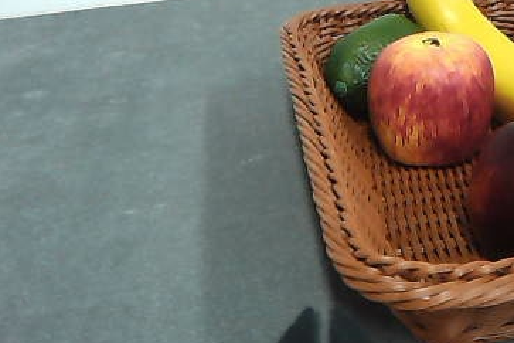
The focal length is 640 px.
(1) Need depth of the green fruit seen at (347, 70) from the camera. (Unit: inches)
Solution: About 15.3 in.
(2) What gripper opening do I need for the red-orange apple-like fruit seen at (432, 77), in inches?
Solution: 2.6 in
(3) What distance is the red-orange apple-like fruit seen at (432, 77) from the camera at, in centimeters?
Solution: The camera is 32.6 cm from the red-orange apple-like fruit seen at (432, 77).
